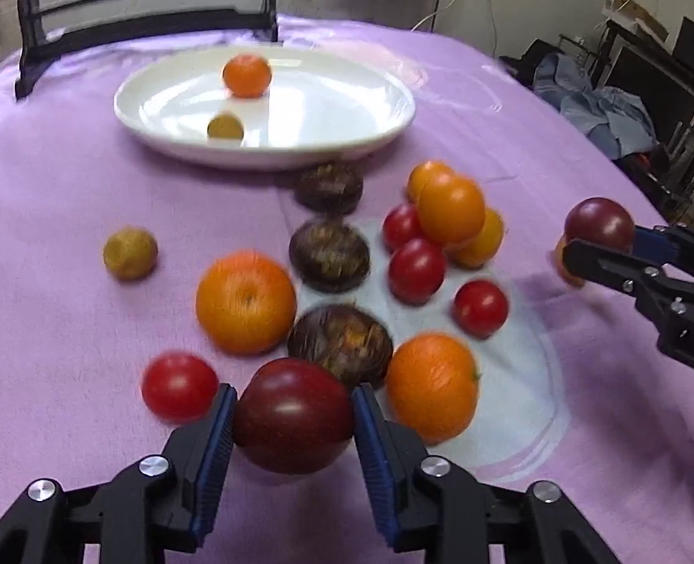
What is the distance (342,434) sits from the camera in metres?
0.104

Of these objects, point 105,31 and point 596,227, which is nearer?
point 596,227

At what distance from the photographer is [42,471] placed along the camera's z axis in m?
0.101

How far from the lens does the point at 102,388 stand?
0.133m

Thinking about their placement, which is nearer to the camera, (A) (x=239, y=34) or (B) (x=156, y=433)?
(B) (x=156, y=433)

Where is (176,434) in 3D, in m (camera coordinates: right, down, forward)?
(-0.042, 0.038, 0.083)

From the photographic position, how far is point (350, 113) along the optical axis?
0.325 m

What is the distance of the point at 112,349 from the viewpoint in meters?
0.146

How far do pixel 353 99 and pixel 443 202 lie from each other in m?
0.220

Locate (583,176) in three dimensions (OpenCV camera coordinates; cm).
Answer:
(28.3, -12.5, 37.4)

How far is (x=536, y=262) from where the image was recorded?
25.1 cm

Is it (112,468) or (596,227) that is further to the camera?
(596,227)

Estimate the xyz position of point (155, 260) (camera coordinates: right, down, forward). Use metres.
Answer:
(-0.101, -0.012, 0.183)

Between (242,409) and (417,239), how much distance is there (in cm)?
12.8

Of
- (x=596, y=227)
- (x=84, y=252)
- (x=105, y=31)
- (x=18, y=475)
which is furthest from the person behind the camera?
(x=105, y=31)

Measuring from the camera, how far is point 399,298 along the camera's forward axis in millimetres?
202

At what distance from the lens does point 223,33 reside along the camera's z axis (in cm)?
45.8

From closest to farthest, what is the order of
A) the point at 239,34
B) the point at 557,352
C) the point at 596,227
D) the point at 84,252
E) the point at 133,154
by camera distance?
the point at 596,227, the point at 84,252, the point at 557,352, the point at 133,154, the point at 239,34

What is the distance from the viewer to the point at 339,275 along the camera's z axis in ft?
0.612

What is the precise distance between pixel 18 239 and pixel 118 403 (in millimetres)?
139

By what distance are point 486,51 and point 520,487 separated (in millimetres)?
1484

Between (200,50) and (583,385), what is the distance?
1.478ft

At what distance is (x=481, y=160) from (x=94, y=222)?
0.323 meters
